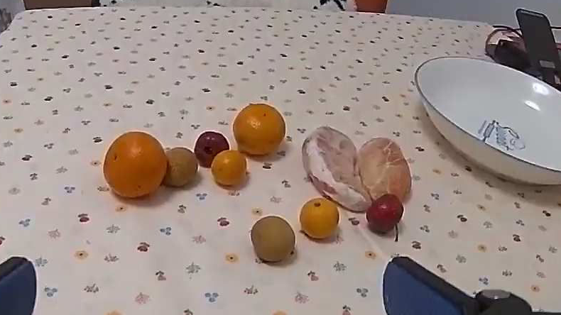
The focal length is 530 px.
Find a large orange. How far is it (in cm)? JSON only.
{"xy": [136, 157], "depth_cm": 32.8}
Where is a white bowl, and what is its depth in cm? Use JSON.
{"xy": [499, 115], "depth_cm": 48.4}
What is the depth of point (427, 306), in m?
0.11
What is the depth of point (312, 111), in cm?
46.6
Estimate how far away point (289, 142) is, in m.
0.42
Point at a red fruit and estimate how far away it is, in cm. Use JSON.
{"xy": [211, 144], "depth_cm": 37.6}
